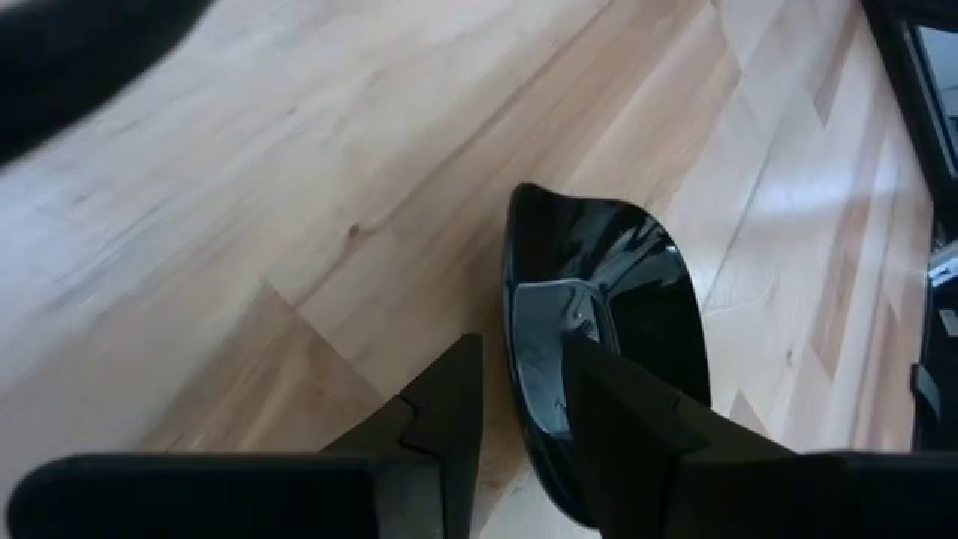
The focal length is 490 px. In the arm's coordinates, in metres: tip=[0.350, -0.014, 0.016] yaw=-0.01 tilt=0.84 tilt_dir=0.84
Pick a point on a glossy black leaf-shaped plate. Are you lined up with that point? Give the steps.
Glossy black leaf-shaped plate: pixel (596, 282)
Going straight down, the gripper lands at: (461, 364)
Gap right in the picture ≈ 0.038 m
Gap up in the picture ≈ 0.024 m
Picture right, in the arm's axes = (cos(yaw), sin(yaw)) = (cos(-0.01), sin(-0.01)) = (1.000, -0.010)
Picture up, in the arm's axes = (-sin(yaw), cos(yaw)) = (0.010, 1.000)
Move = gap right × picture right + gap up × picture up = 0.038 × (1.000, -0.010) + 0.024 × (0.010, 1.000) = (0.038, 0.024) m
Goal = tip + move = (0.350, -0.014) + (0.038, 0.024) = (0.388, 0.010) m
Length of the move = √(0.038² + 0.024²) = 0.045 m
Lined up (within 0.02 m)? 0.045 ≥ 0.02, so no
